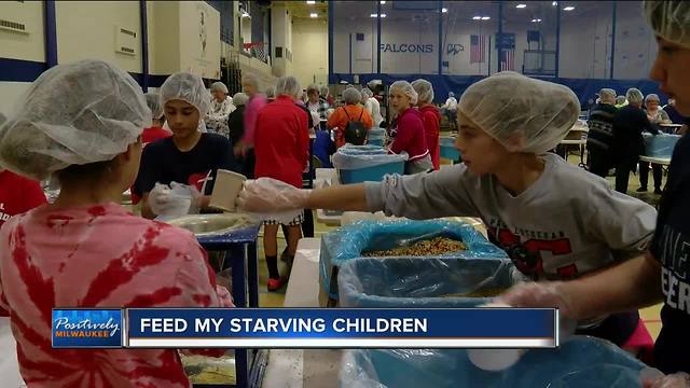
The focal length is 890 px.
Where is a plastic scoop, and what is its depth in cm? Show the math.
Position in the image: (510, 355)
Endpoints: (471, 362), (576, 323)
Apparent size = √((576 - 471)² + (362 - 323)²) = 112 px
Actual size ≈ 19.9 cm
Distance from the camera = focal length · actual size / apparent size = 890 · 19.9 / 112 = 158.1 cm
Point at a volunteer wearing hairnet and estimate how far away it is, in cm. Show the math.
Position in the image: (508, 192)
Endpoints: (246, 185), (653, 224)
Apparent size = √((653 - 246)² + (224 - 185)²) = 409 px
Actual size ≈ 81.7 cm
Distance from the camera = focal length · actual size / apparent size = 890 · 81.7 / 409 = 177.8 cm
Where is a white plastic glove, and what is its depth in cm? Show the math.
Position in the image: (538, 296)
Endpoints: (501, 294), (569, 300)
Apparent size = √((569 - 501)² + (300 - 294)²) = 68 px
Actual size ≈ 10.5 cm
Distance from the camera = focal length · actual size / apparent size = 890 · 10.5 / 68 = 137.4 cm
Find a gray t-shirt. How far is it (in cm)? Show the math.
Position in the image: (529, 217)
Endpoints: (366, 186), (650, 236)
Apparent size = √((650 - 366)² + (236 - 186)²) = 288 px
Actual size ≈ 56.1 cm
Distance from the camera = focal length · actual size / apparent size = 890 · 56.1 / 288 = 173.4 cm
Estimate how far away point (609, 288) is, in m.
1.466
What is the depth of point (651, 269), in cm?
145.4
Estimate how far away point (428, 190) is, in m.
1.885
